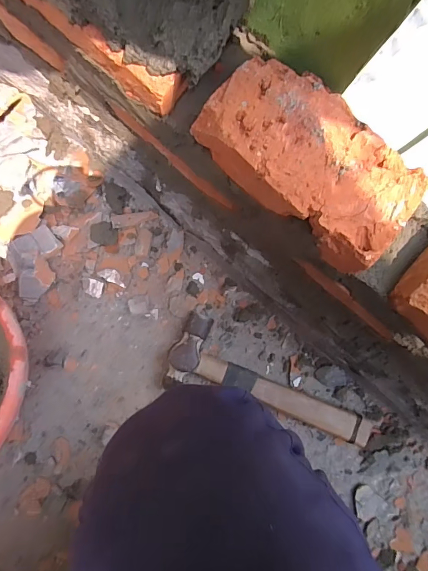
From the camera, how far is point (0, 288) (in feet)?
1.676

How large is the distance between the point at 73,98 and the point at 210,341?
34.8 centimetres

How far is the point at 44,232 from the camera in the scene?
50.5 cm

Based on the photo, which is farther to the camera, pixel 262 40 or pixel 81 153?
pixel 81 153

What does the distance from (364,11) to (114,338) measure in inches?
17.43

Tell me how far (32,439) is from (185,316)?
0.257 m

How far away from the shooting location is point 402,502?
573 millimetres

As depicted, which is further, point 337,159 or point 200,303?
point 200,303

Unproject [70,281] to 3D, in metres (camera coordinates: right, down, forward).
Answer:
(-0.196, -0.005, 0.528)

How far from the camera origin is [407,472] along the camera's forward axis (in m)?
0.576

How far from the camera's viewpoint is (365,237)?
33.1 centimetres

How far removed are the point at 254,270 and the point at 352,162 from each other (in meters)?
0.191

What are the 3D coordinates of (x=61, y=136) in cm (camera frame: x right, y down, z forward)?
(-20.4, -20.0, 51.9)

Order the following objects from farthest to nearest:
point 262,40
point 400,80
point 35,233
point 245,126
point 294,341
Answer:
1. point 400,80
2. point 294,341
3. point 35,233
4. point 262,40
5. point 245,126

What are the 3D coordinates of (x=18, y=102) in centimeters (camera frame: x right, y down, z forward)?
(-25.3, -23.7, 50.1)

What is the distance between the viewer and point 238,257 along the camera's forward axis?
1.588ft

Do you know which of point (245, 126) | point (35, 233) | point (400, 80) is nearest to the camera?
point (245, 126)

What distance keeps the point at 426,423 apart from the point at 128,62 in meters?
0.531

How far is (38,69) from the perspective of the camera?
439 millimetres

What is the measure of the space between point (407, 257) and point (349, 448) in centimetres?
33.2

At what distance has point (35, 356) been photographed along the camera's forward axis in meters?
0.515

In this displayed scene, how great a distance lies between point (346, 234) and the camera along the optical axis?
0.326 metres
